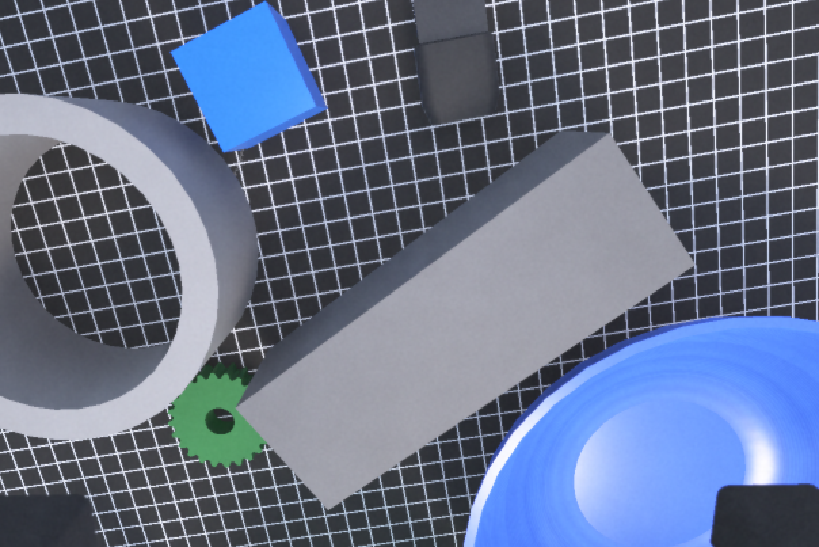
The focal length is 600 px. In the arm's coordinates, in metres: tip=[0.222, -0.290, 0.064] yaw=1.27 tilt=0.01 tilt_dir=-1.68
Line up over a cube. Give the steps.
Cube: pixel (250, 78)
Spot straight below the gripper: (399, 319)
Error right in the picture ≈ -0.039 m
Error up in the picture ≈ 0.064 m
Picture right, in the arm's axes = (cos(yaw), sin(yaw)) = (cos(1.27), sin(1.27)) = (0.296, 0.955)
Picture up, in the arm's axes = (-sin(yaw), cos(yaw)) = (-0.955, 0.296)
Move = error right · picture right + error up · picture up = -0.039 · (0.296, 0.955) + 0.064 · (-0.955, 0.296) = (-0.073, -0.018) m
Target = tip + move = (0.222, -0.290) + (-0.073, -0.018) = (0.149, -0.308) m
Distance to move = √((-0.073)² + (-0.018)²) = 0.075 m
Already lined up (within 0.02 m)? 0.075 ≥ 0.02, so no
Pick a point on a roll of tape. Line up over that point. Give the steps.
Roll of tape: pixel (15, 330)
Spot straight below the gripper: (399, 319)
Error right in the picture ≈ -0.125 m
Error up in the picture ≈ -0.009 m
Picture right, in the arm's axes = (cos(yaw), sin(yaw)) = (cos(1.27), sin(1.27)) = (0.296, 0.955)
Picture up, in the arm's axes = (-sin(yaw), cos(yaw)) = (-0.955, 0.296)
Move = error right · picture right + error up · picture up = -0.125 · (0.296, 0.955) + (-0.009) · (-0.955, 0.296) = (-0.028, -0.122) m
Target = tip + move = (0.222, -0.290) + (-0.028, -0.122) = (0.194, -0.412) m
Distance to move = √((-0.028)² + (-0.122)²) = 0.125 m
Already lined up (within 0.02 m)? 0.125 ≥ 0.02, so no
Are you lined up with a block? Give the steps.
Block: pixel (463, 314)
Spot straight below the gripper: (399, 319)
Error right in the picture ≈ 0.017 m
Error up in the picture ≈ 0.001 m
Picture right, in the arm's axes = (cos(yaw), sin(yaw)) = (cos(1.27), sin(1.27)) = (0.296, 0.955)
Picture up, in the arm's axes = (-sin(yaw), cos(yaw)) = (-0.955, 0.296)
Move = error right · picture right + error up · picture up = 0.017 · (0.296, 0.955) + 0.001 · (-0.955, 0.296) = (0.004, 0.017) m
Target = tip + move = (0.222, -0.290) + (0.004, 0.017) = (0.226, -0.273) m
Distance to move = √(0.004² + 0.017²) = 0.017 m
Lined up (within 0.02 m)? 0.017 < 0.02, so yes
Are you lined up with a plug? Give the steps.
Plug: pixel (454, 56)
Spot straight below the gripper: (399, 319)
Error right in the picture ≈ 0.018 m
Error up in the picture ≈ 0.070 m
Picture right, in the arm's axes = (cos(yaw), sin(yaw)) = (cos(1.27), sin(1.27)) = (0.296, 0.955)
Picture up, in the arm's axes = (-sin(yaw), cos(yaw)) = (-0.955, 0.296)
Move = error right · picture right + error up · picture up = 0.018 · (0.296, 0.955) + 0.070 · (-0.955, 0.296) = (-0.062, 0.038) m
Target = tip + move = (0.222, -0.290) + (-0.062, 0.038) = (0.160, -0.252) m
Distance to move = √((-0.062)² + 0.038²) = 0.073 m
Lined up (within 0.02 m)? 0.073 ≥ 0.02, so no
